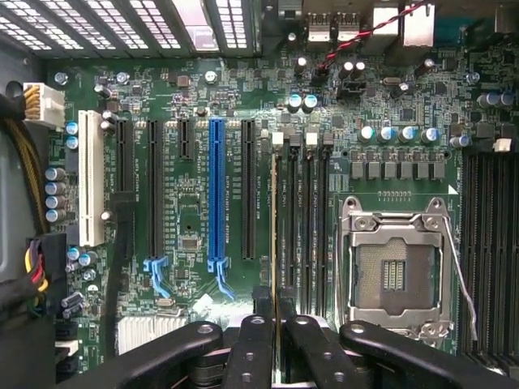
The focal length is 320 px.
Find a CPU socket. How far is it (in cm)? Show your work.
Pixel: (397, 255)
Edge pixels: (344, 272), (452, 270)
Apparent size = sqrt((452 - 344)**2 + (272 - 270)**2) = 108 px
Real size ~ 7.0 cm
Distance = focal length * real size / apparent size = 320 * 7.0 / 108 = 20.7 cm
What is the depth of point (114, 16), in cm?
16.1
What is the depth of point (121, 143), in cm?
20.4
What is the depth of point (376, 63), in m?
0.21
